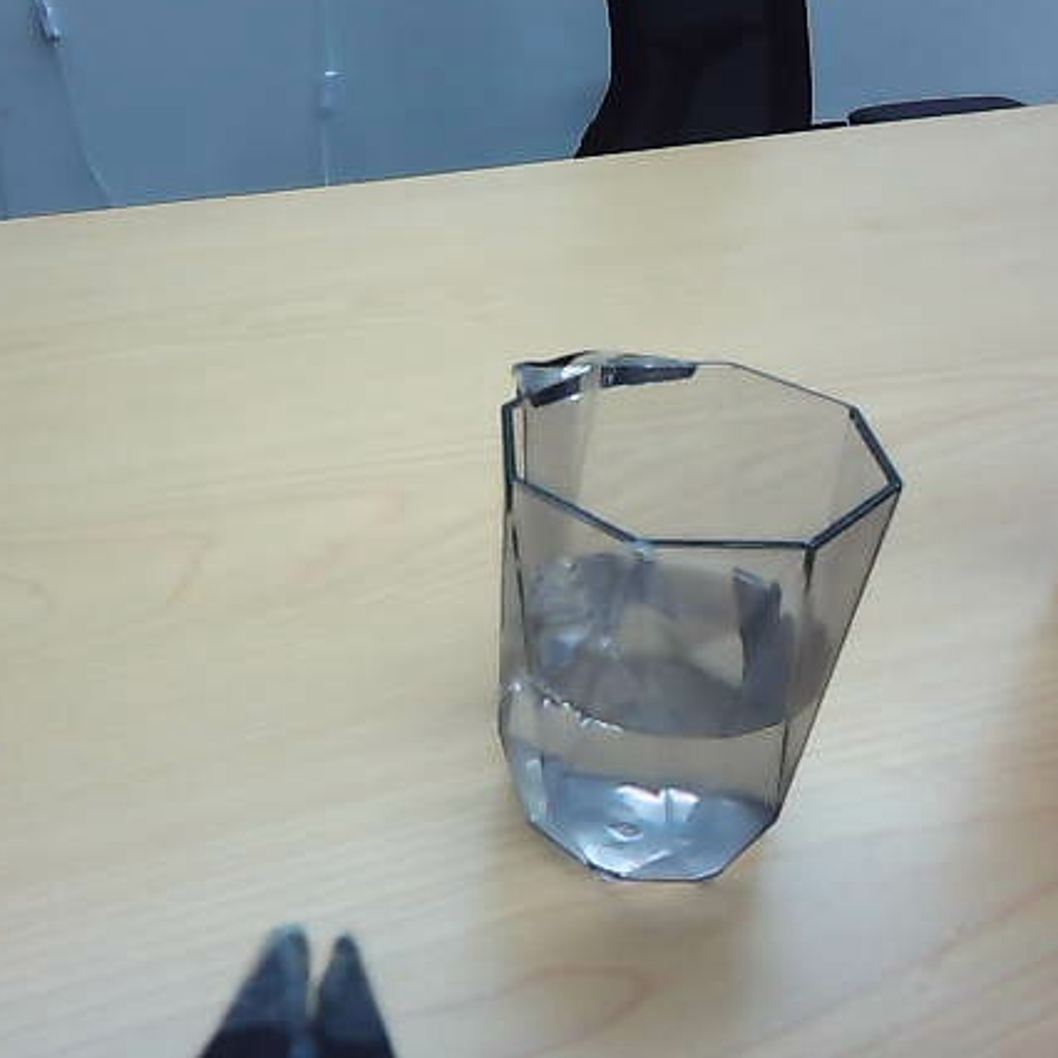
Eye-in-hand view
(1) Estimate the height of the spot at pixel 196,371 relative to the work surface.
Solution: About 0 millimetres
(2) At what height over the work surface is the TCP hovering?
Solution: About 132 millimetres
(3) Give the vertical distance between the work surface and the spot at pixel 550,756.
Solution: About 33 millimetres
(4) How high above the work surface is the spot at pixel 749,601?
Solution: About 87 millimetres
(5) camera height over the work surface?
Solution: About 216 millimetres
